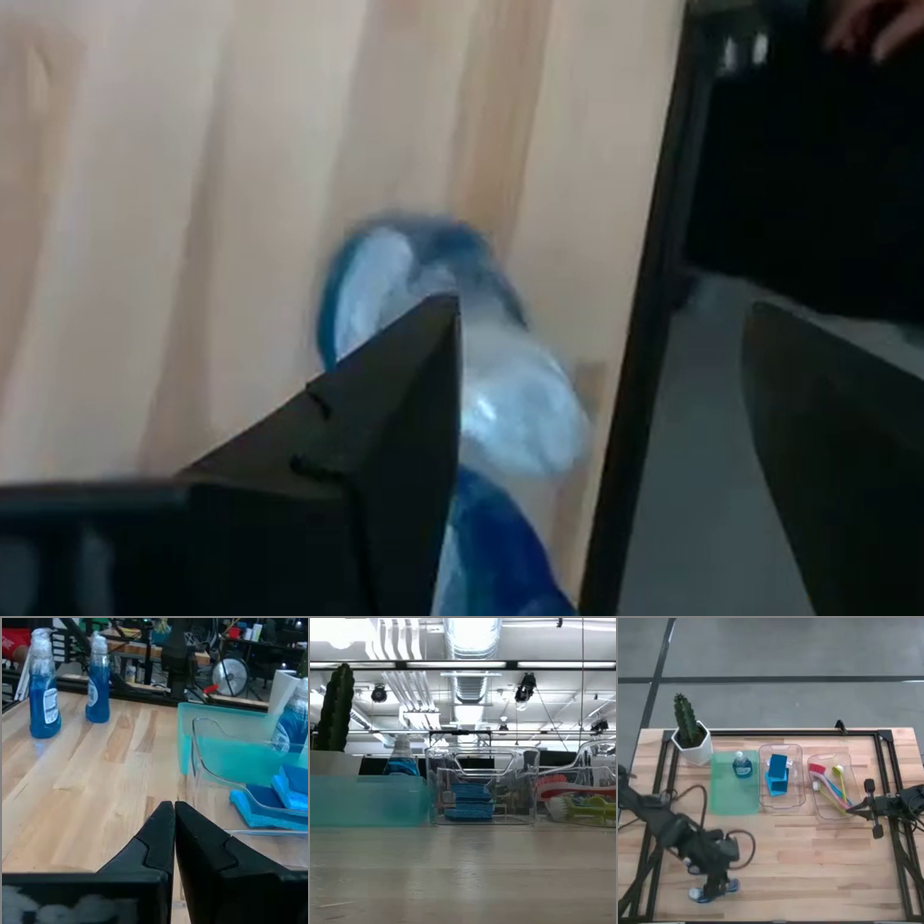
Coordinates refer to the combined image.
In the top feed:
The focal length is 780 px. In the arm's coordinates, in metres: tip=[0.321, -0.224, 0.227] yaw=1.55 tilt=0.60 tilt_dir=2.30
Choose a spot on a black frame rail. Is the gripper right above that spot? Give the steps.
Black frame rail: at (667, 240)
Going straight down, the gripper lands at: (316, 264)
Offset right in the picture ≈ 0.168 m
Offset up in the picture ≈ 0.009 m
Picture right, in the arm's axes = (cos(yaw), sin(yaw)) = (cos(1.55), sin(1.55)) = (0.021, 1.000)
Picture up, in the arm's axes = (-sin(yaw), cos(yaw)) = (-1.000, 0.021)
Move = offset right * picture right + offset up * picture up = 0.168 * (0.021, 1.000) + 0.009 * (-1.000, 0.021) = (-0.005, 0.168) m
Goal = tip + move = (0.321, -0.224) + (-0.005, 0.168) = (0.316, -0.056) m
Distance to move = sqrt((-0.005)^2 + 0.168^2) = 0.168 m
Lined up (within 0.02 m)? 0.168 >= 0.02, so no
